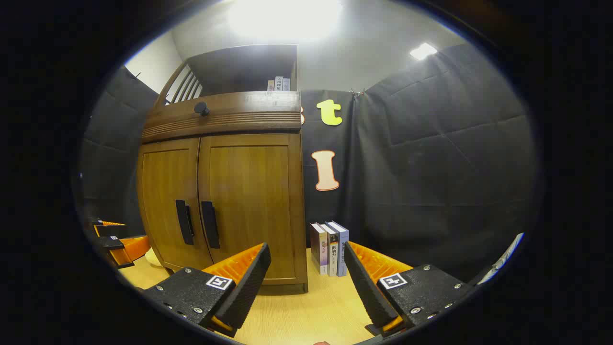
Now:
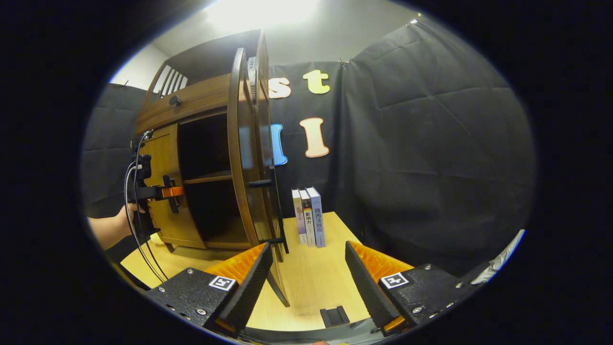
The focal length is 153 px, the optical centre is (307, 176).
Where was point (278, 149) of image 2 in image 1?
hidden
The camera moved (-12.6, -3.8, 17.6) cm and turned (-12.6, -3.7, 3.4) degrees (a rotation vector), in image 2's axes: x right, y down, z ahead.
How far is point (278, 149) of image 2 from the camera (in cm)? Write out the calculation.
In image 1: hidden, so can't triangulate
Estimated depth ~ 83.1 cm
